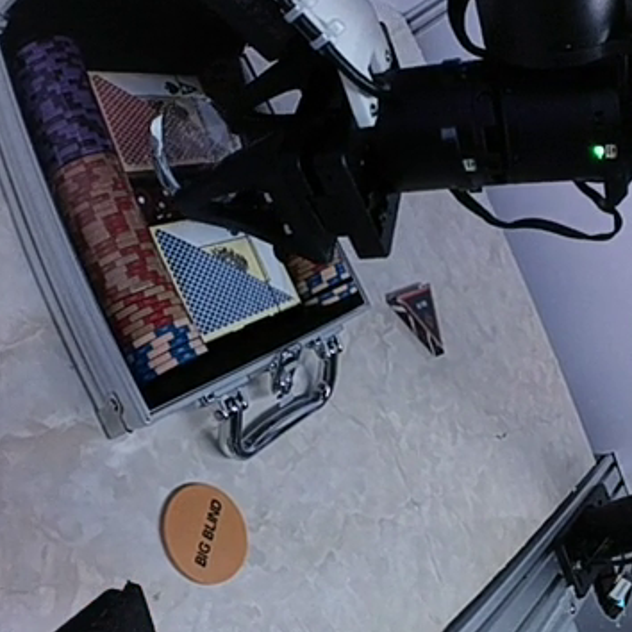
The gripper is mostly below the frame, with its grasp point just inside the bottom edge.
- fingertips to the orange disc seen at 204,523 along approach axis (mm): 145
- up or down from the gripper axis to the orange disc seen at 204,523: down
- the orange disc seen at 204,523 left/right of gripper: left
